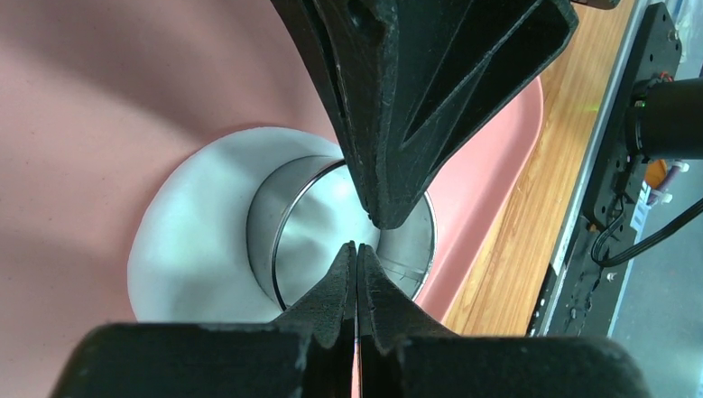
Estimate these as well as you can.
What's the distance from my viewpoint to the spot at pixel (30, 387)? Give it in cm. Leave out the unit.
11.9

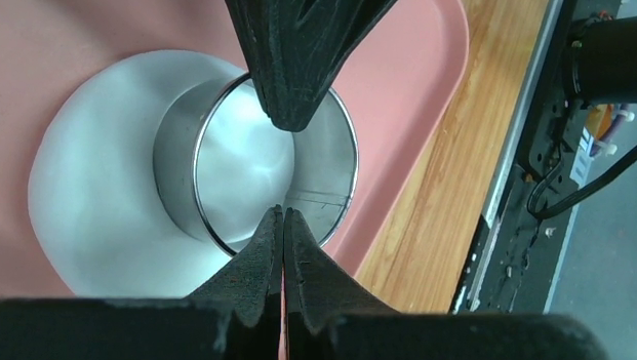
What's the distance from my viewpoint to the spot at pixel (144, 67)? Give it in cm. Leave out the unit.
15.1

